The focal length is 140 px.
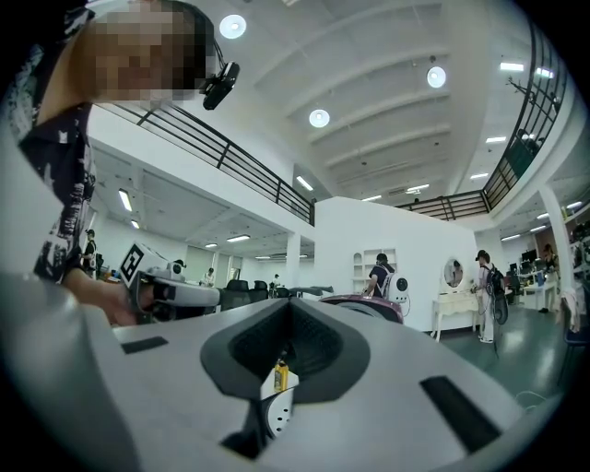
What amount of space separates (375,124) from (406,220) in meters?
3.909

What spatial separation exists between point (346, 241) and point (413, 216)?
70.45 inches

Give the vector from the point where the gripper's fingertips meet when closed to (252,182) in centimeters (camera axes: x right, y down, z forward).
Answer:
(-92.3, -118.6, 288.6)

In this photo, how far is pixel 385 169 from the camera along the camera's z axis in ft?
18.128

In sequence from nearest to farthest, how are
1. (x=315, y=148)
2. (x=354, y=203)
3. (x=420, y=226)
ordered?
1. (x=420, y=226)
2. (x=354, y=203)
3. (x=315, y=148)

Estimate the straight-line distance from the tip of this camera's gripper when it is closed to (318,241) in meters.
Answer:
4.065

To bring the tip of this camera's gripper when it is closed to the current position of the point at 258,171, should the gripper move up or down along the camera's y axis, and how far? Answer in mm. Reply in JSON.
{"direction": "up", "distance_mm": 1458}

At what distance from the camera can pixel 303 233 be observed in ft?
12.571

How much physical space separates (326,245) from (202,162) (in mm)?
3478

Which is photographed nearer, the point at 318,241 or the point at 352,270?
the point at 352,270

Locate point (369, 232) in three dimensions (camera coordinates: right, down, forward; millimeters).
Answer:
(1893, -5, 3227)

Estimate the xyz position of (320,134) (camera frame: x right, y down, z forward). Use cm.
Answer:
(103.1, -376.4, 461.6)

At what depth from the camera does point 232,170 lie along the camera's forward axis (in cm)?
253.0

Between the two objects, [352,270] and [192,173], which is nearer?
[192,173]

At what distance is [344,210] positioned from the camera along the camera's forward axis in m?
3.870

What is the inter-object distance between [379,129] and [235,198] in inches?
224.06

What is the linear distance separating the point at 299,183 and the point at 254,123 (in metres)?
3.841

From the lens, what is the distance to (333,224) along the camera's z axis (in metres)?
3.964

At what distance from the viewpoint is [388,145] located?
14.391 feet

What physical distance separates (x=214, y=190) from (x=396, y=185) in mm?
8203

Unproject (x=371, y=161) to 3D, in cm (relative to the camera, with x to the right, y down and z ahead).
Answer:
(350.2, -320.8, 541.5)

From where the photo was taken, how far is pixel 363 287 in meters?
2.817

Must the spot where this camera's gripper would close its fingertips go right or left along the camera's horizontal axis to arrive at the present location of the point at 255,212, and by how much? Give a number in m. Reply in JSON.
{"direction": "left", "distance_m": 0.728}

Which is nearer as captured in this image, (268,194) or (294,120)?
(268,194)

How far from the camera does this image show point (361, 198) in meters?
7.539

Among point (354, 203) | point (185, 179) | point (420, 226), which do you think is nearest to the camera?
point (185, 179)

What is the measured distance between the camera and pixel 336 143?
5024mm
